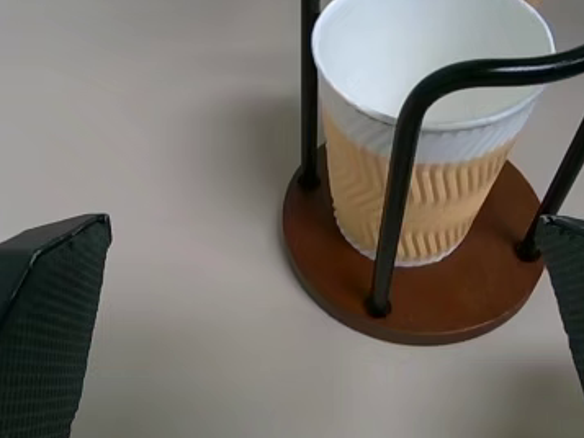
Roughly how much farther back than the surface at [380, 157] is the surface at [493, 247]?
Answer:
That's about 2.4 inches.
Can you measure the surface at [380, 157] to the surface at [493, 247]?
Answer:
3.3 inches or so.
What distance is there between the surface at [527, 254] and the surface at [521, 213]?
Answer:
I'd say 0.9 inches.
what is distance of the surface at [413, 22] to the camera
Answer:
About 8.8 inches.
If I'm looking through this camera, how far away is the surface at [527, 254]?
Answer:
Looks like 9.8 inches.
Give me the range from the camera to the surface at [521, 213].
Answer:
It's roughly 10.4 inches from the lens.
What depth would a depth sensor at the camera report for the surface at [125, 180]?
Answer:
It's 11.1 inches away.
